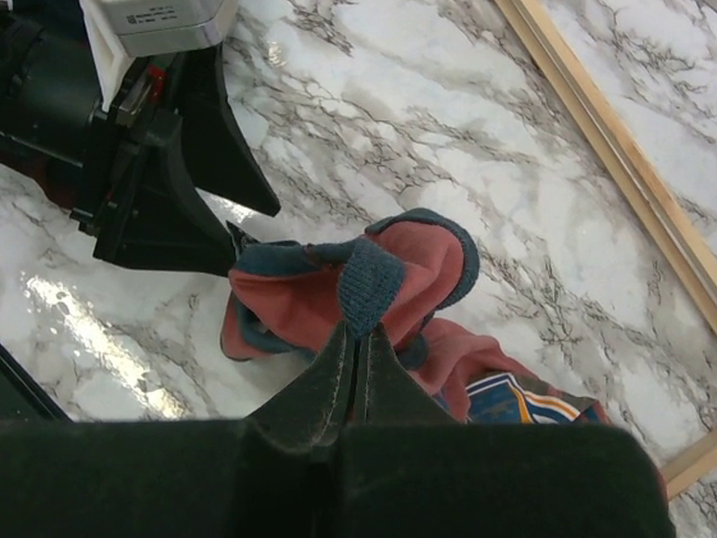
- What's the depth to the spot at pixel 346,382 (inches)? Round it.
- 4 in
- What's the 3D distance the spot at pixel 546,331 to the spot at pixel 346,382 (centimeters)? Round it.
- 37 cm
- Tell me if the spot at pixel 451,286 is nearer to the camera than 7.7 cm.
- no
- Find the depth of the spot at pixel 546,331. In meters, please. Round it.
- 0.42 m
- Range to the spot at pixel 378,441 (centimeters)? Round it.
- 3 cm
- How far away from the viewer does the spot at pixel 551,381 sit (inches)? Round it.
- 16 in
